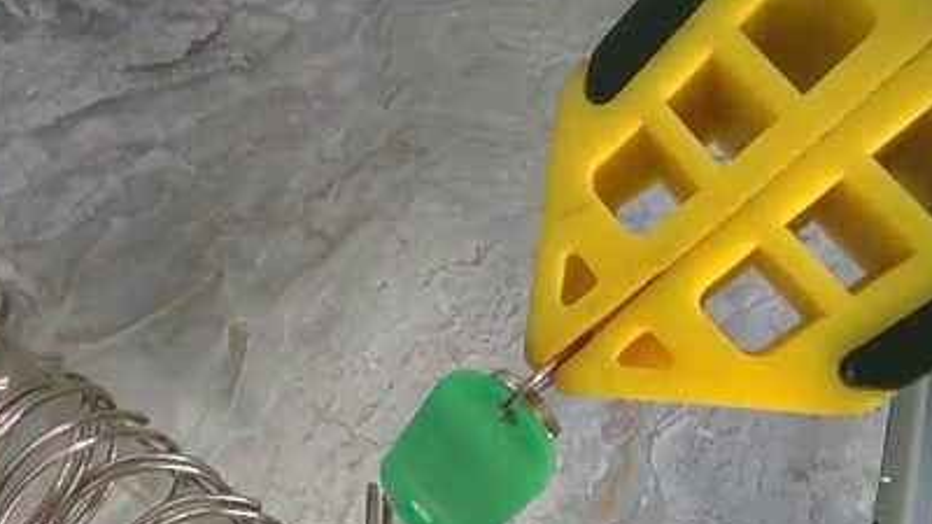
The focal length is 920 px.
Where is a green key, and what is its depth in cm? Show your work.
Pixel: (467, 464)
Edge pixels: (413, 420), (528, 504)
Span in the image = √((528 − 413)² + (504 − 420)²) = 142 px
Actual span ≈ 2.0 cm
Distance = focal length × actual span / span in the image = 920 × 2.0 / 142 = 13.0 cm
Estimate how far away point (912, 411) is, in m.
0.314
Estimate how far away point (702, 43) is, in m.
0.100
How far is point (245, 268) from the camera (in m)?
0.281
